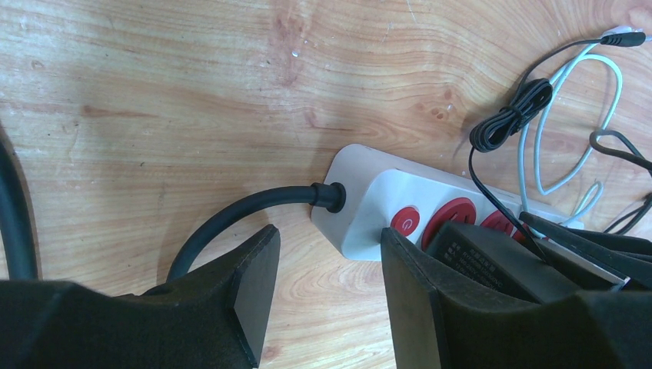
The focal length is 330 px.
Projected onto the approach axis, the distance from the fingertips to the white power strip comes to 0.9 centimeters.
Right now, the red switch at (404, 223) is 3.4 centimeters from the gripper tips.
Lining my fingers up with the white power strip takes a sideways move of 3.1 centimeters to the right.
